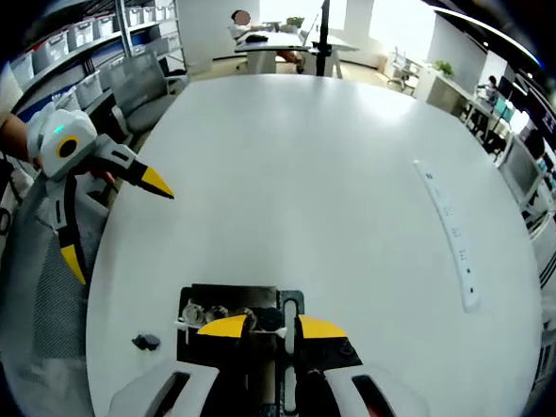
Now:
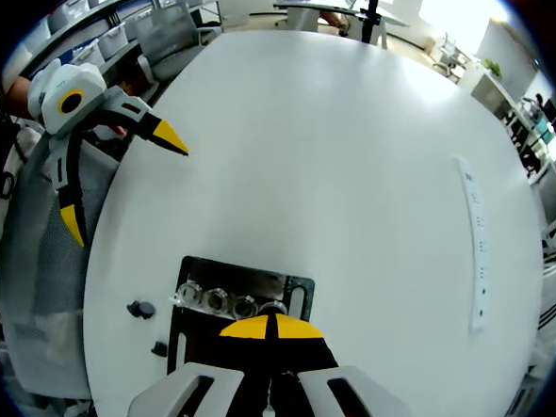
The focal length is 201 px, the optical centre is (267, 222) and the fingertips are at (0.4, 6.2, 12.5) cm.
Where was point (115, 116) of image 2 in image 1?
[105, 163]
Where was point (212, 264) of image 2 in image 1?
[208, 287]
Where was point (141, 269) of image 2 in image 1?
[142, 304]
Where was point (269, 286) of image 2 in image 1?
[262, 297]
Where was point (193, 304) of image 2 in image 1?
[197, 323]
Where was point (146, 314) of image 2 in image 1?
[152, 345]
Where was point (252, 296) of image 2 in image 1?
[249, 308]
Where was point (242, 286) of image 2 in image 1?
[239, 301]
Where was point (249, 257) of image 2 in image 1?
[240, 278]
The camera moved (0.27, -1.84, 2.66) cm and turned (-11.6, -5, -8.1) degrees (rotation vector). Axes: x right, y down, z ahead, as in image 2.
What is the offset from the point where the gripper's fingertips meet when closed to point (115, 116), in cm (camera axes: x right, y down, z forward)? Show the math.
Same point in image 1: (105, 163)
Lens distortion: too large to triangulate
Estimated depth ~ 14.9 cm
Right of the camera ~ -16.7 cm
Down from the camera ~ -11.7 cm
Offset = (right, down, depth) - fingertips = (-16.7, -11.7, 14.9) - (0.4, 6.2, 12.5) = (-17.1, -17.9, 2.4) cm
Between the fingers? no
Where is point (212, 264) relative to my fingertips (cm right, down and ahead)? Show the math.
Same point in image 1: (208, 287)
Lens distortion: too large to triangulate
Estimated depth ~ 15.9 cm
Right of the camera ~ -4.5 cm
Down from the camera ~ 3.4 cm
Offset = (right, down, depth) - fingertips = (-4.5, 3.4, 15.9) - (0.4, 6.2, 12.5) = (-4.9, -2.8, 3.4) cm
Between the fingers? no
